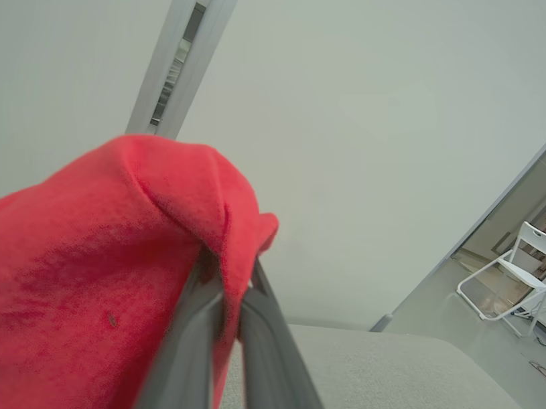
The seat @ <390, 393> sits 54.3 cm from the camera.
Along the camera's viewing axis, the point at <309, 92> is 63.9 cm out.
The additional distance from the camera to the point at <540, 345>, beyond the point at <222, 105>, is 241.2 cm.
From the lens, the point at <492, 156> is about 97.0 cm away.
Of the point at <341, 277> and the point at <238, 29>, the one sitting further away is the point at <341, 277>.
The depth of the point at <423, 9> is 63.8 cm.
